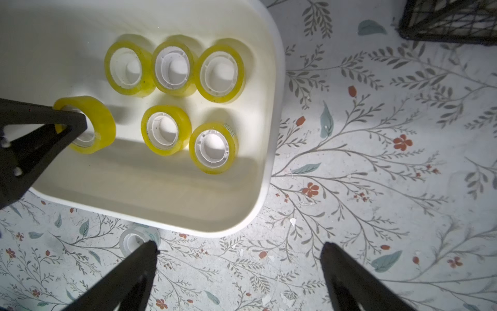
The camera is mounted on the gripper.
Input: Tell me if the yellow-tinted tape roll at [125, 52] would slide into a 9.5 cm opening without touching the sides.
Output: yes
